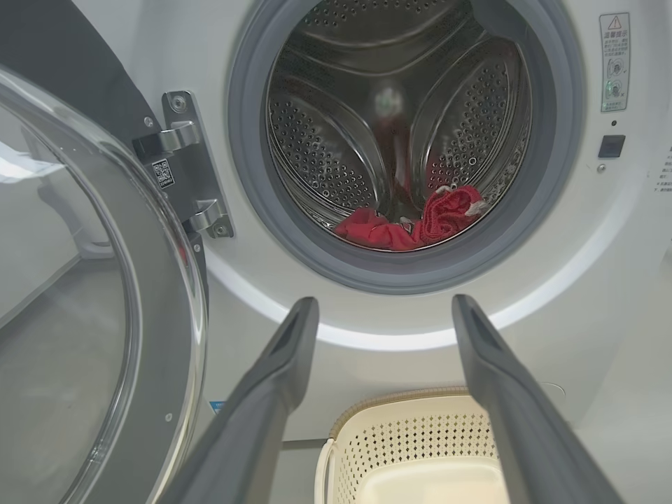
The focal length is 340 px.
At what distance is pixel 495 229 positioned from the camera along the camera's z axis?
363 mm

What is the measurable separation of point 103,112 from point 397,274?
0.290 meters

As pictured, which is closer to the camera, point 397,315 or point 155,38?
point 155,38

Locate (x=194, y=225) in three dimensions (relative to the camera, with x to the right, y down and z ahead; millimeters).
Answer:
(-126, -24, 327)

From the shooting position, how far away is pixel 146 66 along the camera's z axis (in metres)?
0.292

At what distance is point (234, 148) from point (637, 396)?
0.869 m

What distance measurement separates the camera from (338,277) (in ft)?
1.303

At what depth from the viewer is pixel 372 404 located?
0.465 metres

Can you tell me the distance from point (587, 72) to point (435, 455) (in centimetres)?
52.2

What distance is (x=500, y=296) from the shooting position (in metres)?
0.389

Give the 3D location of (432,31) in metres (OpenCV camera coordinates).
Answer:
(0.143, -0.326, 0.496)

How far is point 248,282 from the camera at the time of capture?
0.399m

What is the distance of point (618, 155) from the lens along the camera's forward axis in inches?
11.40

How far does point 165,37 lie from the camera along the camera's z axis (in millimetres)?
283

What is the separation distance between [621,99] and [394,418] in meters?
0.460

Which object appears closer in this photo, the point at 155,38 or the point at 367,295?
the point at 155,38

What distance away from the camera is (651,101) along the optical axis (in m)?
0.262

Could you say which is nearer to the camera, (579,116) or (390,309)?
(579,116)

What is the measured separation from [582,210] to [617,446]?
1.659 ft

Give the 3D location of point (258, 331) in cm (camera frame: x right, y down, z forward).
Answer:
(-9.3, 9.8, 43.0)

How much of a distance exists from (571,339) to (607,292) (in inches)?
3.09
